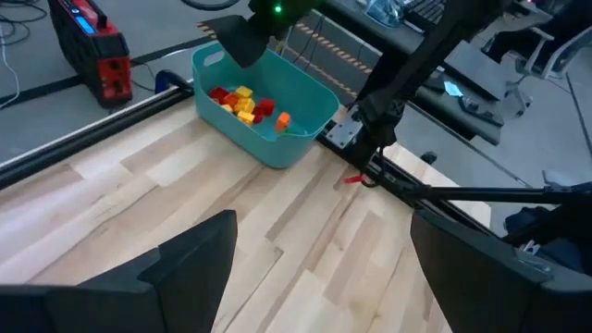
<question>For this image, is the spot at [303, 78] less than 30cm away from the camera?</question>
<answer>nope</answer>
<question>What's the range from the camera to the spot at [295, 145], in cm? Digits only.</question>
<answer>54</answer>
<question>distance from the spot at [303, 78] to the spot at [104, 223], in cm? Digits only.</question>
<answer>45</answer>
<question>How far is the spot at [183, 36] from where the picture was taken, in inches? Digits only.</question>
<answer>89</answer>
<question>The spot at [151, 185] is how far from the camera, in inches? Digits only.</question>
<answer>19</answer>
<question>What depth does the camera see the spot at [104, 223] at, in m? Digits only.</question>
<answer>0.43</answer>
